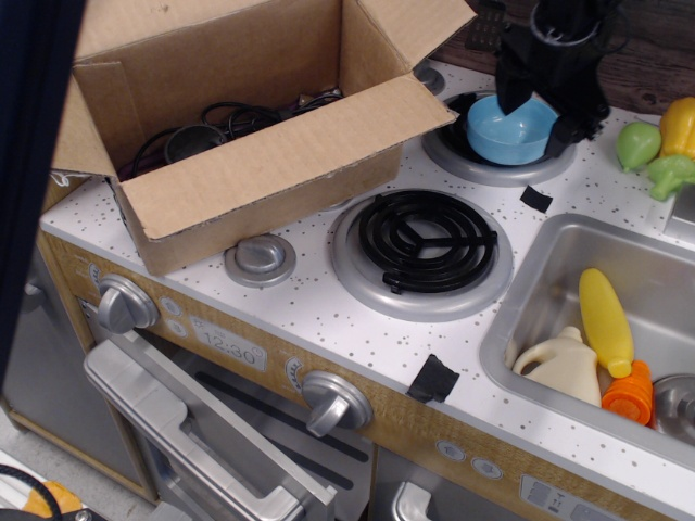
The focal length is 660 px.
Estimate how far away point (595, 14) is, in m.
0.381
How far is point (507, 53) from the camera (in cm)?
47.6
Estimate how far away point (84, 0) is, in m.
0.143
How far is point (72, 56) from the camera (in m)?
0.147
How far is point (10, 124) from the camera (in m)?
0.143
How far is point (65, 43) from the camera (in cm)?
14.5
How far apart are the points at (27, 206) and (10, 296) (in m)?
0.025
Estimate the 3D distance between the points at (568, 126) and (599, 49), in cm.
5.3
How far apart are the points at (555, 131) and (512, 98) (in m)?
0.060
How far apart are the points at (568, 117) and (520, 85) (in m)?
0.067
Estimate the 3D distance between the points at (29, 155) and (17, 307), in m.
0.042
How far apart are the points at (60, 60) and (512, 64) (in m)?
0.391
